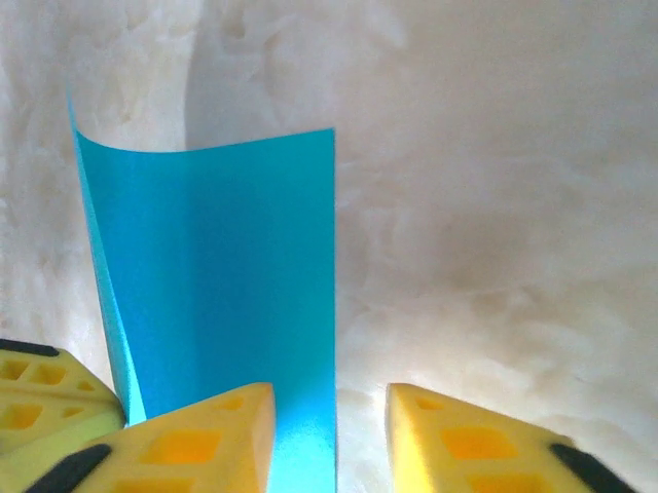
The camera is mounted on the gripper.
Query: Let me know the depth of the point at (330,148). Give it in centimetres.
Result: 13.5 centimetres
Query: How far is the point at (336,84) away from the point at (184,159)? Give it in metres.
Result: 0.082 metres
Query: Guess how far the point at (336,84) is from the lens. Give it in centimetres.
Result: 13.2 centimetres
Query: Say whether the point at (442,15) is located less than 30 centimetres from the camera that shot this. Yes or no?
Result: Yes
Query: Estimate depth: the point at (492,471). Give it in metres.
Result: 0.058 metres
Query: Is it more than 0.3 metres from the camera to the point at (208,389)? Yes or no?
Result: No
